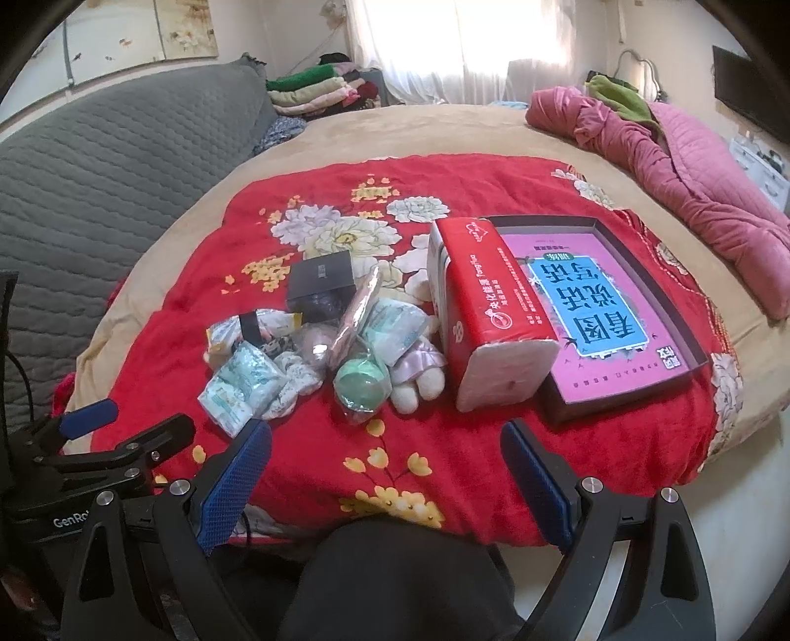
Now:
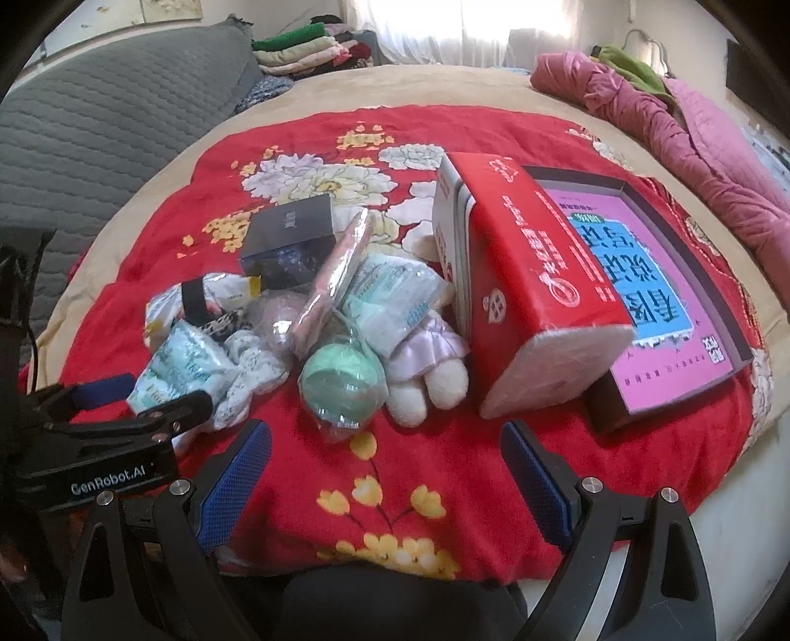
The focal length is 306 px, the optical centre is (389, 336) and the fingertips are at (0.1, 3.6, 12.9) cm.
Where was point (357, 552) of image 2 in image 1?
[369, 499]
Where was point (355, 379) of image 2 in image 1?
[371, 378]
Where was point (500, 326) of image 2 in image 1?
[461, 344]
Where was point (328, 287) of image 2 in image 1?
[353, 322]
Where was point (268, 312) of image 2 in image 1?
[308, 339]
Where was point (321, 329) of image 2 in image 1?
[348, 349]
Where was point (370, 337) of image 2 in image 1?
[380, 354]
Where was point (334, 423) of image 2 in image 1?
[356, 410]
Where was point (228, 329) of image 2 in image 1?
[277, 350]
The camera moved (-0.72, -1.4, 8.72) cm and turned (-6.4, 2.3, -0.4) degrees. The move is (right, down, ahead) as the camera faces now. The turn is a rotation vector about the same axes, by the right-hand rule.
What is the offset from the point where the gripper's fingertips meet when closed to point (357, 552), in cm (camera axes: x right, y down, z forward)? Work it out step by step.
Match in image 1: (369, 499)
Lens distortion: too large to triangulate
Depth ≈ 12.8 cm
Right of the camera ≈ -1.7 cm
Down from the camera ≈ 11.1 cm
Offset = (right, down, depth) - fingertips = (-1.7, 11.1, 12.8) - (0.1, 3.6, 12.9) = (-1.8, 7.5, -0.1) cm
Between the fingers? no
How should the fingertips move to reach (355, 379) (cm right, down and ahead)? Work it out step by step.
Match in image 1: (371, 378)
Lens distortion: small
Without the rotation = (371, 378) rotated by (6.4, -2.3, 0.4) degrees = (359, 343)
Parallax in y = 343 - 379 = -36 px
Pixels from centre = 343 - 336 = 7 px
Depth = (focal length · move down - pixels from centre · move ahead) / parallax = (306 · (-1.4) - 7 · 8.72) / (-36) = (-428.4 - 61.04) / (-36) = -489.44 / (-36) = 13.6 cm
Right of the camera = (x - centre x) · depth / focal length = (355 - 389) · 13.6 / 306 = -1.5 cm
Down from the camera = (y - centre y) · depth / focal length = (379 - 336) · 13.6 / 306 = 1.9 cm
Offset = (right, down, depth) - fingertips = (-1.5, 1.9, 13.6) - (0.1, 3.6, 12.9) = (-1.6, -1.7, 0.7) cm
Between the fingers? maybe
